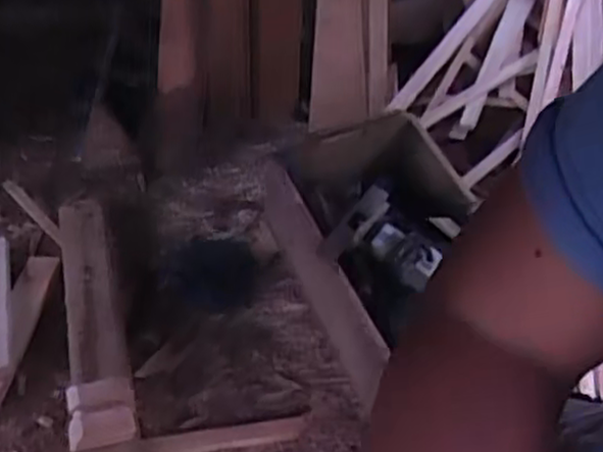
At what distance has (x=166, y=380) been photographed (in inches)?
60.77

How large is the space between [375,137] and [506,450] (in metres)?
1.227

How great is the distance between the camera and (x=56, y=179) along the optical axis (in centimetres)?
213.0

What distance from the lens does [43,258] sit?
1.701 m

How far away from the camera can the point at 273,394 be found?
1.511 m

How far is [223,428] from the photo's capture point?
1450 millimetres

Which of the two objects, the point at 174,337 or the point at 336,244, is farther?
the point at 174,337

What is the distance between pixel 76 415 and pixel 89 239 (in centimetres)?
45.8

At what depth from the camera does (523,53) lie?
179.4 centimetres

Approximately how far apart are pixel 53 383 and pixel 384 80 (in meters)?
1.046

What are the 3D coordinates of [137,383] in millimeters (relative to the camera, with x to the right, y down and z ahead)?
(-334, 318, 1529)

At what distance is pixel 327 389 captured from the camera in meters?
1.528

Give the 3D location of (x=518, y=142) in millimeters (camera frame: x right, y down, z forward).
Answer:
(487, -190, 1770)

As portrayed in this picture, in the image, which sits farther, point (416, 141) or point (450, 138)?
point (450, 138)

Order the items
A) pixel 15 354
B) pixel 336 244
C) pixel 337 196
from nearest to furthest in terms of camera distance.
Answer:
pixel 336 244
pixel 15 354
pixel 337 196

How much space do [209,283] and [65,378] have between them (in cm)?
36.7

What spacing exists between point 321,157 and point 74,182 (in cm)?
92.3

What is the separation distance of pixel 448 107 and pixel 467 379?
4.707ft

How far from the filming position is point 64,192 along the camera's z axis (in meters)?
2.175

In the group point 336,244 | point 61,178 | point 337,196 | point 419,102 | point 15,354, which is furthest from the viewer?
point 61,178

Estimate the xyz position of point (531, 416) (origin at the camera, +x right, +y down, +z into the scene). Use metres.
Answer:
(0.108, 0.090, 0.374)

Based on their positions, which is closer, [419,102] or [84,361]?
[84,361]

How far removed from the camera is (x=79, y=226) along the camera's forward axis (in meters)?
1.789
